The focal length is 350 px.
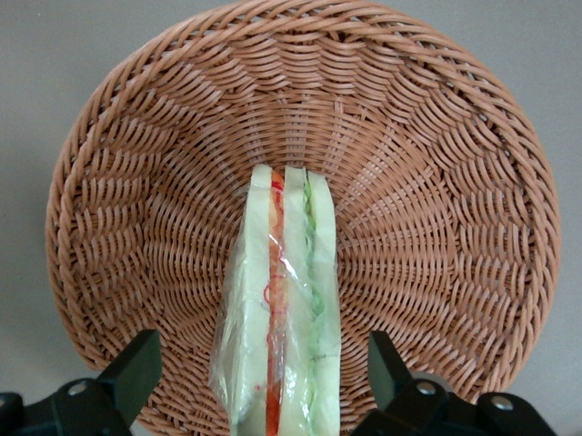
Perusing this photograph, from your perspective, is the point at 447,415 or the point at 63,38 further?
the point at 63,38

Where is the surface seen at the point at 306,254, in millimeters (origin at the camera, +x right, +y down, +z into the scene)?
(7, 16, 182)

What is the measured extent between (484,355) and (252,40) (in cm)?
22.8

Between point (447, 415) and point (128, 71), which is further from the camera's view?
point (128, 71)

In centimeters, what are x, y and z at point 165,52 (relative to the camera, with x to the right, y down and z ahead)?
(-6.4, -8.5, 17.5)

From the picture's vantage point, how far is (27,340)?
288 mm

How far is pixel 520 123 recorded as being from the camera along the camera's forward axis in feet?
0.57

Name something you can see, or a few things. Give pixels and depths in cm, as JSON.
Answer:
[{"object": "basket", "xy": [436, 182], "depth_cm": 22.6}, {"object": "sandwich", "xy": [283, 318], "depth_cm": 16.2}]

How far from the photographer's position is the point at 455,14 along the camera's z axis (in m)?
0.21

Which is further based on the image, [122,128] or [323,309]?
[122,128]

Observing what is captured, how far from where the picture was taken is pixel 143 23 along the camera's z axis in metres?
0.22

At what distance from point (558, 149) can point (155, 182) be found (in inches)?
10.50

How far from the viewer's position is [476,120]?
181 millimetres

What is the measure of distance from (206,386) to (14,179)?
0.21 meters

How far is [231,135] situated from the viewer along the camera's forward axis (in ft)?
0.75

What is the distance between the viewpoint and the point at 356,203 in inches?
9.21

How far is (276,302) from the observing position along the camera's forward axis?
165mm
